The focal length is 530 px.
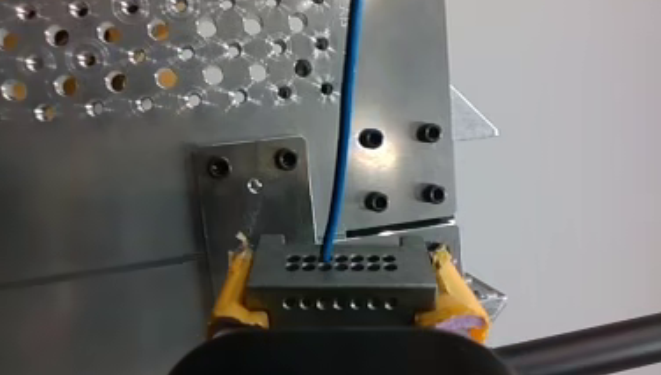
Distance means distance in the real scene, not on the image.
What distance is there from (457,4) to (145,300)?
21.8 centimetres

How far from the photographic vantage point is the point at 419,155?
260mm

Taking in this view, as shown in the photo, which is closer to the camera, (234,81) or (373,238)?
(234,81)

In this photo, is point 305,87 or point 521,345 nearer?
point 305,87

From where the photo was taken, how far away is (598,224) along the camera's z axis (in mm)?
331

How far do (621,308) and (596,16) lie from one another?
0.186 metres

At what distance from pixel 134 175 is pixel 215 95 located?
4.9cm

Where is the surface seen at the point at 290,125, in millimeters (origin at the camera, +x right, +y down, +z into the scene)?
(-18, -28, 244)

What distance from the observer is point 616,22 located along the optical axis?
1.036 feet

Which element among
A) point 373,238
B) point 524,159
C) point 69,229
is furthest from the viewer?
point 524,159

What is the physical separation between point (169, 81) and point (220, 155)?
3.8cm

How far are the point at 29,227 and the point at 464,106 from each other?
0.214 m

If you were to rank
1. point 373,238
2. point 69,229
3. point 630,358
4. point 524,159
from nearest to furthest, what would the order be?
point 69,229, point 373,238, point 524,159, point 630,358

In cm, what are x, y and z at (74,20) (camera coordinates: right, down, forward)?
(-10.5, -6.9, 22.0)

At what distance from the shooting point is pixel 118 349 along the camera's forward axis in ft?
0.781

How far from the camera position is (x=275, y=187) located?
24.0cm

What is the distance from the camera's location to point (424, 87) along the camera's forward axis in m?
0.257

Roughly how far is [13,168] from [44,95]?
1.29 inches

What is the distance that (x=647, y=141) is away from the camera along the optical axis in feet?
1.089

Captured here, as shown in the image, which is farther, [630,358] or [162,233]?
[630,358]

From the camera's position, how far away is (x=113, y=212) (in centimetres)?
23.1

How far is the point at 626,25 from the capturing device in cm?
31.8

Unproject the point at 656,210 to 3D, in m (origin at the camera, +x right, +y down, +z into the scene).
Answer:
(0.209, 0.015, 0.340)
